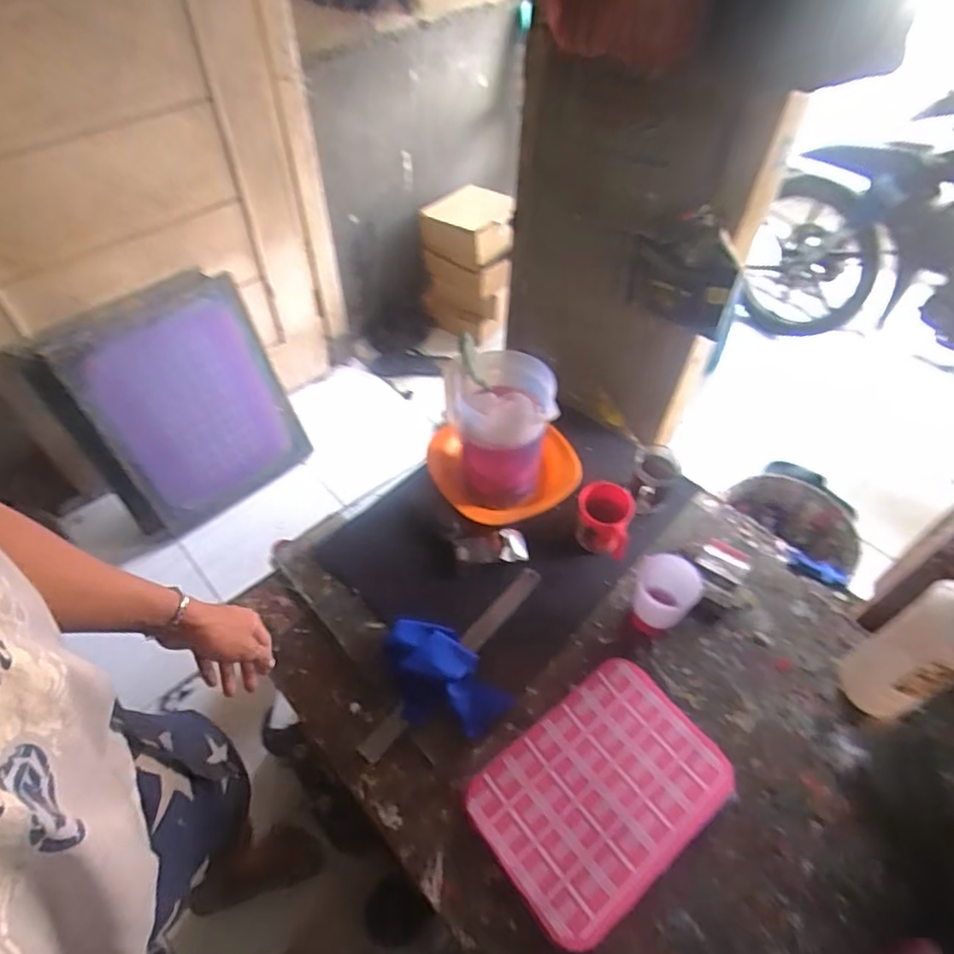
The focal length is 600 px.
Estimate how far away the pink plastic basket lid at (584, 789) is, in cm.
69.7
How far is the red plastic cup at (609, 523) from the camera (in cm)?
87.9
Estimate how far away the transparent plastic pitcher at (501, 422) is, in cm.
87.5
